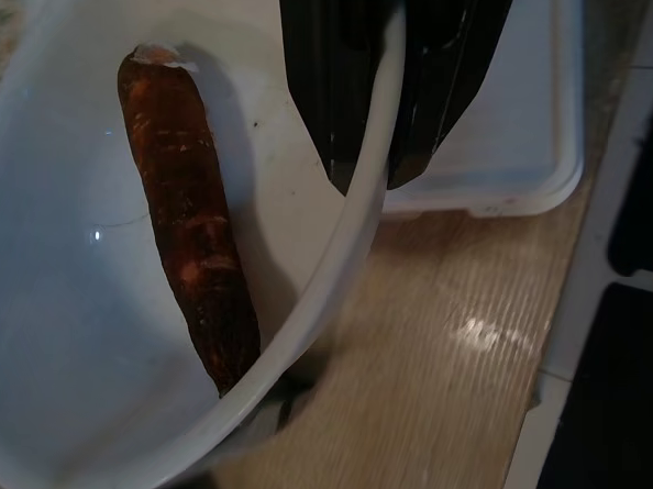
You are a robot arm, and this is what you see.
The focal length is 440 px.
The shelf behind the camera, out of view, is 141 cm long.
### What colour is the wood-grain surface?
The wood-grain surface is light brown.

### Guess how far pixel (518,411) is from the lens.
Approximately 0.178 m

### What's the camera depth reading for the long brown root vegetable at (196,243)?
Approximately 0.123 m

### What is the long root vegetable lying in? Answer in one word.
Bowl

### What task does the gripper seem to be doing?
Gripping or moving a bowl

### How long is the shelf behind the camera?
The shelf behind the camera is 141 cm long.

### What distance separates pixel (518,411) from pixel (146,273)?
Approximately 0.156 m

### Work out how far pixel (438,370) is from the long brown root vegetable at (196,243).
Approximately 0.121 m

